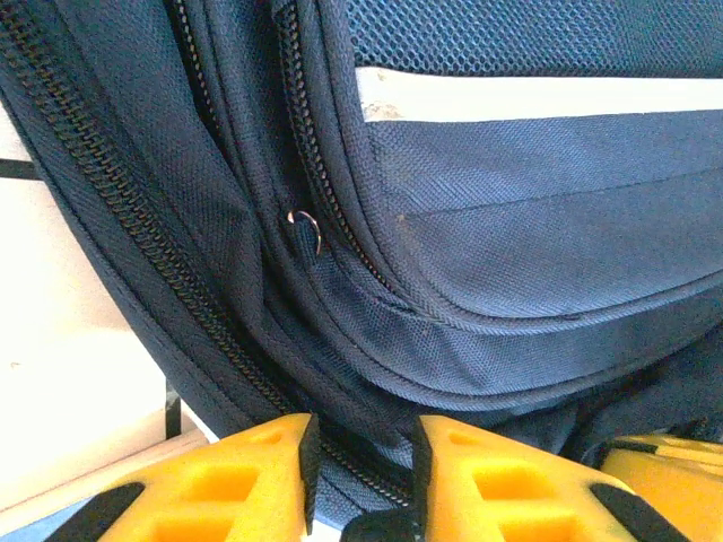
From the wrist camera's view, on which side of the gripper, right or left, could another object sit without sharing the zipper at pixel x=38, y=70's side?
Right
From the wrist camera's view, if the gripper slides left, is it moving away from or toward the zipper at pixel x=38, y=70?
Toward
